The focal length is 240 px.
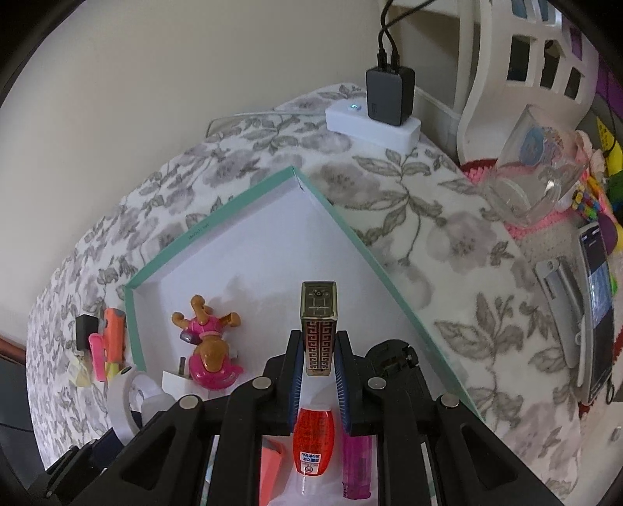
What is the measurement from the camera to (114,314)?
0.21m

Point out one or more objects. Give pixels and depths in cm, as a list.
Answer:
- purple translucent lighter [356,467]: 12.4 cm
- red oval bottle [314,440]: 12.9 cm

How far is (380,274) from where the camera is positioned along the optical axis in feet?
0.53

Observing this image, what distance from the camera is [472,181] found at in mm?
214

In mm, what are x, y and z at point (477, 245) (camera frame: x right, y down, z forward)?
(144, -26, 178)

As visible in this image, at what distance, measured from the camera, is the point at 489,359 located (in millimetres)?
141

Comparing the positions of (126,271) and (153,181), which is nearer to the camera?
(126,271)

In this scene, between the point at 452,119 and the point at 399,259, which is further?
the point at 452,119

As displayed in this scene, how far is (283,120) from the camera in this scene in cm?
30.6

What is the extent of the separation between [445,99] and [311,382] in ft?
1.31

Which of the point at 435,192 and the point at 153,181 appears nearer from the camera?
the point at 435,192

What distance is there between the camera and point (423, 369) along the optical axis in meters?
0.15

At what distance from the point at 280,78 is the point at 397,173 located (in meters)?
0.29

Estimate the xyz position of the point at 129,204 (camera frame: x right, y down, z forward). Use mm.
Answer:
(-338, -128, 323)

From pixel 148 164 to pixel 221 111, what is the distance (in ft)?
0.57

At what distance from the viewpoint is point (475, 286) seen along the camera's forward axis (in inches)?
6.53

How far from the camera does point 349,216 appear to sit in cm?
21.4

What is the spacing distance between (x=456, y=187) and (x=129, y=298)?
369 mm
